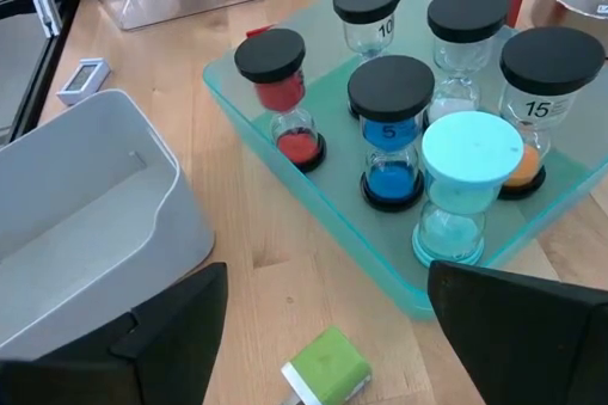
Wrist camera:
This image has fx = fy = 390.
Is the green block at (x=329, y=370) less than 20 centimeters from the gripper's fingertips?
yep

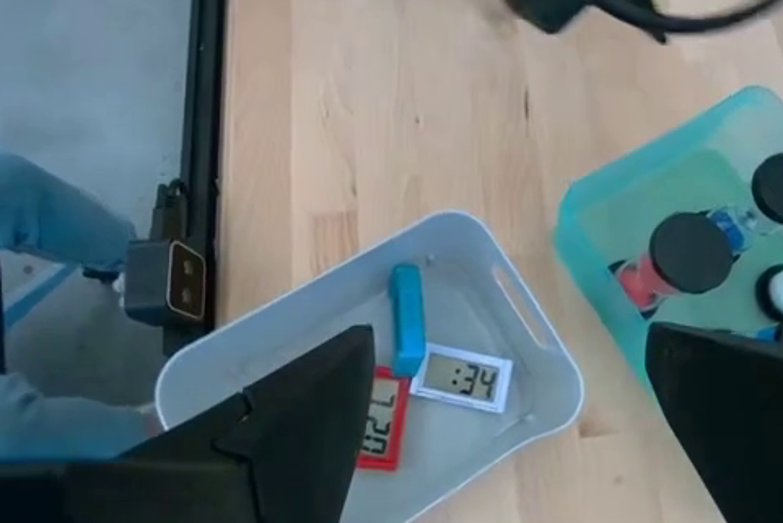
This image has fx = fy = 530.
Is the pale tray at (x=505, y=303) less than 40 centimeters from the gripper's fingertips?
yep

